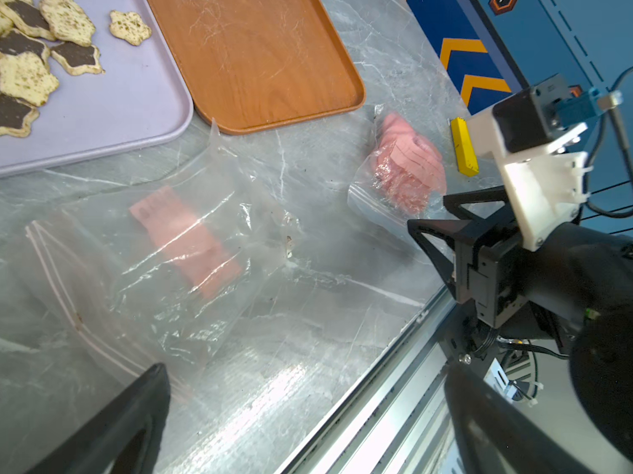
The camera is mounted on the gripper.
Q1. Give the distance from the end effector fingertips to the ziploc bag near (x=148, y=263). No need to be exact. Write numbers in words.
A1. sixteen centimetres

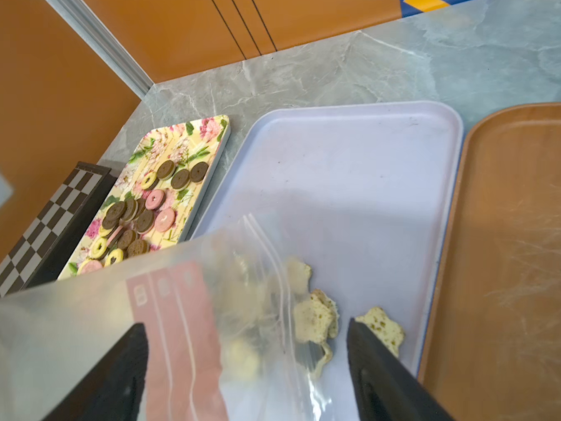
Q2. Give the distance from the end effector fingertips to the floral tray near (x=188, y=143). No need to be exact. Write numbers in words.
A2. thirty-eight centimetres

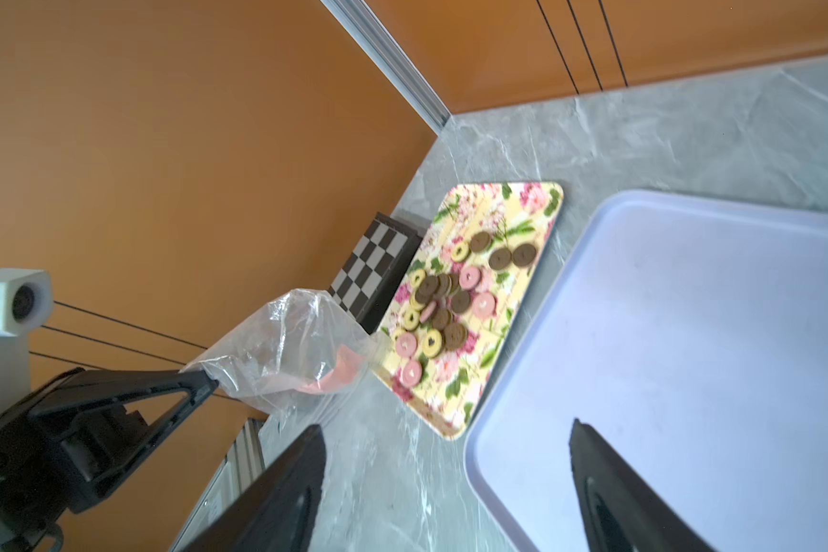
Q3. Give the distance from the end effector fingertips to the flowered tray near (x=513, y=211). No need to be exact. Write numbers in words.
A3. thirty-seven centimetres

